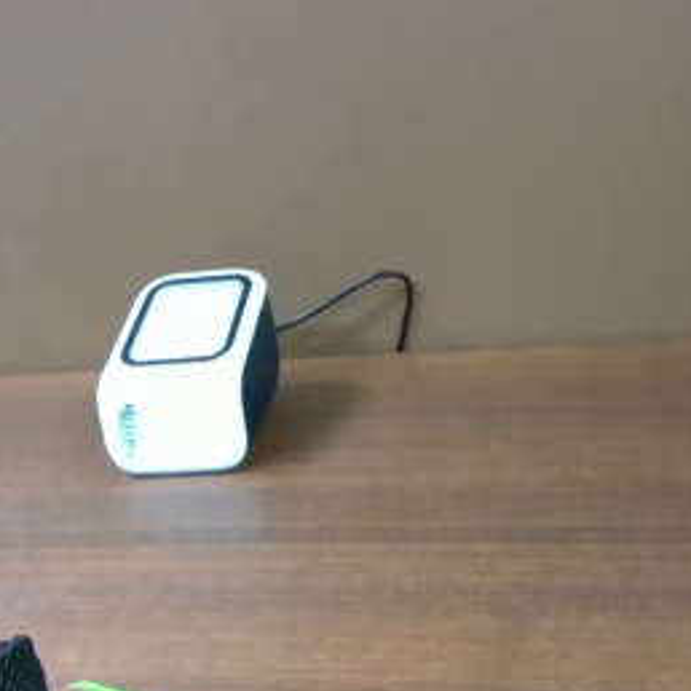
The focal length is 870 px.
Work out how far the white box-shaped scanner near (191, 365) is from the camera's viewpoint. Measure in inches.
roughly 19.8 inches
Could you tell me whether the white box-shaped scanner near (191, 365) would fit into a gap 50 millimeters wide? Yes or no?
no
